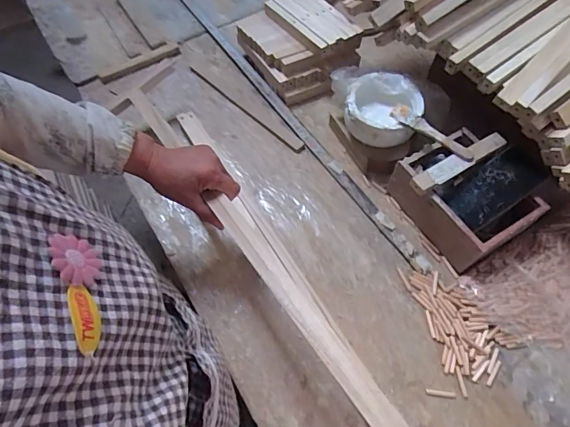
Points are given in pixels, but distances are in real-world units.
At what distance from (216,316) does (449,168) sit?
41.5 cm

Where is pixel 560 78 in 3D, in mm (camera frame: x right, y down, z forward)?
(383, -188, 560)

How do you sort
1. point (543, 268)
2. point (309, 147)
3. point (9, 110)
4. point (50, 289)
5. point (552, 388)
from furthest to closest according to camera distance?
point (309, 147) → point (543, 268) → point (552, 388) → point (9, 110) → point (50, 289)

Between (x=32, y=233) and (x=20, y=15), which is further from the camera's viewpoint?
(x=20, y=15)

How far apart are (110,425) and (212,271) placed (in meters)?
0.40

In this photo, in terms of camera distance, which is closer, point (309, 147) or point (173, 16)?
point (309, 147)

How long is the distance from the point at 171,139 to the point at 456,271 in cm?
49.7

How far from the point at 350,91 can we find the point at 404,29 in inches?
4.87

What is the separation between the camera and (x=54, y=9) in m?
0.92

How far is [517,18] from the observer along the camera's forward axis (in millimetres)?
634

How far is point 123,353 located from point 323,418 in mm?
357

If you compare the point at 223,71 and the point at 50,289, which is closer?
the point at 50,289

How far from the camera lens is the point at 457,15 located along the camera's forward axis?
622 millimetres

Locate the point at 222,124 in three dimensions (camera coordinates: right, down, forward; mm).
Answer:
(-121, -173, 784)

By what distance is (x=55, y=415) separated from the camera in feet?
0.73

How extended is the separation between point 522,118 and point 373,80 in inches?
9.40

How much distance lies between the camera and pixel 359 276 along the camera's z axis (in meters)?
0.63

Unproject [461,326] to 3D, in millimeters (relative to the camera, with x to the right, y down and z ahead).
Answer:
(257, 165, 588)

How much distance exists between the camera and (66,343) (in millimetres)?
234

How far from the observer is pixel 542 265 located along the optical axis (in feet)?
2.02

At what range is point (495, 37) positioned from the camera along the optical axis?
24.61 inches

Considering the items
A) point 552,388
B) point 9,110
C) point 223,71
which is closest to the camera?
point 9,110

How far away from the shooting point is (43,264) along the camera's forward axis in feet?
0.81
